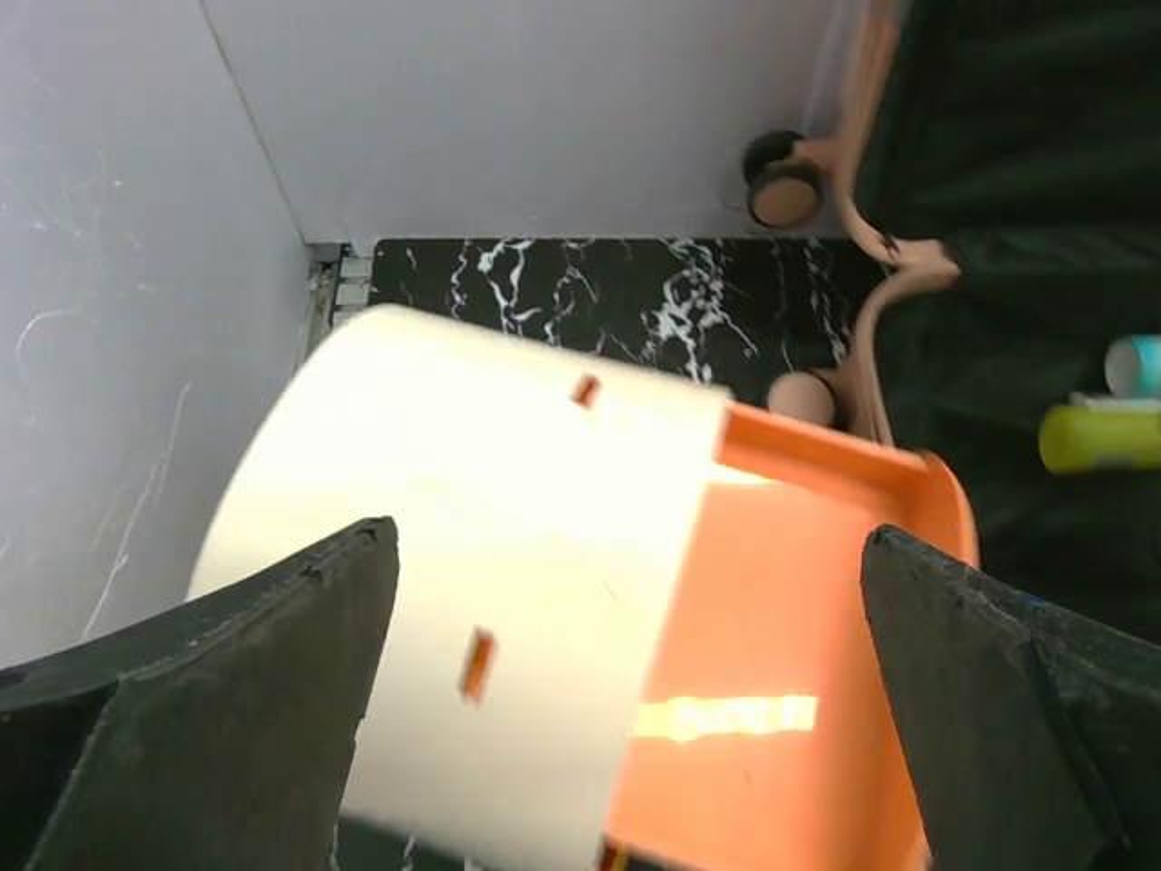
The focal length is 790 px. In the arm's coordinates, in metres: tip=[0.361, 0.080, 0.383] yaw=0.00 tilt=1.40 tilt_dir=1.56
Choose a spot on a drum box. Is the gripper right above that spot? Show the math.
Drum box: pixel (463, 492)
Where the gripper would land: (595, 685)
Gap right in the image ≈ -0.049 m
Gap up in the image ≈ 0.065 m
Image right, in the arm's axes = (cos(yaw), sin(yaw)) = (cos(0.00), sin(0.00)) = (1.000, 0.000)
Image up, in the arm's axes = (-sin(yaw), cos(yaw)) = (0.000, 1.000)
Move = gap right × image right + gap up × image up = -0.049 × (1.000, 0.000) + 0.065 × (0.000, 1.000) = (-0.049, 0.065) m
Goal = tip + move = (0.361, 0.080) + (-0.049, 0.065) = (0.312, 0.145) m
Distance to move = √((-0.049)² + 0.065²) = 0.081 m
Lined up (within 0.02 m)? 0.081 ≥ 0.02, so no
